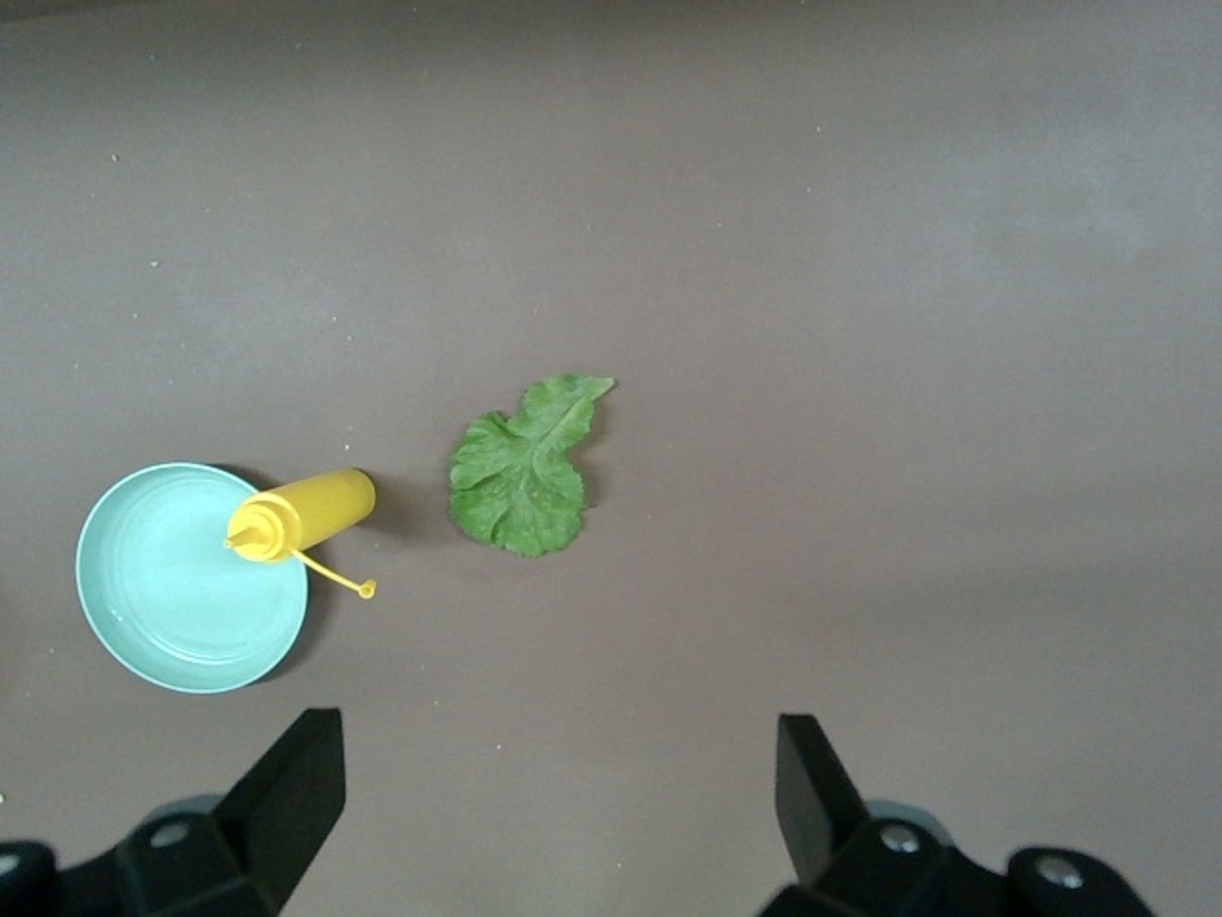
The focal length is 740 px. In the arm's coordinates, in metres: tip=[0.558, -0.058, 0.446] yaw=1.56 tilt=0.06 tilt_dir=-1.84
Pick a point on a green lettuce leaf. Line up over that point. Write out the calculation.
Green lettuce leaf: pixel (516, 482)
Going straight down, the gripper lands at: (630, 479)
Gap right in the image ~ -0.091 m
Gap up in the image ~ 0.000 m
Image right, in the arm's axes = (cos(yaw), sin(yaw)) = (cos(1.56), sin(1.56)) = (0.011, 1.000)
Image up, in the arm's axes = (-sin(yaw), cos(yaw)) = (-1.000, 0.011)
Move = gap right * image right + gap up * image up = -0.091 * (0.011, 1.000) + 0.000 * (-1.000, 0.011) = (-0.001, -0.091) m
New position = tip + move = (0.558, -0.058) + (-0.001, -0.091) = (0.557, -0.149) m
Distance to move = sqrt((-0.001)**2 + (-0.091)**2) = 0.091 m
Lined up to begin with (within 0.02 m)? 0.091 >= 0.02, so no
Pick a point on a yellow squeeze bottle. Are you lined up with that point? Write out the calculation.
Yellow squeeze bottle: pixel (287, 520)
Going straight down, the gripper lands at: (630, 479)
Gap right in the image ~ -0.218 m
Gap up in the image ~ -0.007 m
Image right, in the arm's axes = (cos(yaw), sin(yaw)) = (cos(1.56), sin(1.56)) = (0.011, 1.000)
Image up, in the arm's axes = (-sin(yaw), cos(yaw)) = (-1.000, 0.011)
Move = gap right * image right + gap up * image up = -0.218 * (0.011, 1.000) + (-0.007) * (-1.000, 0.011) = (0.005, -0.218) m
New position = tip + move = (0.558, -0.058) + (0.005, -0.218) = (0.563, -0.276) m
Distance to move = sqrt(0.005**2 + (-0.218)**2) = 0.218 m
Lined up (within 0.02 m)? 0.218 >= 0.02, so no
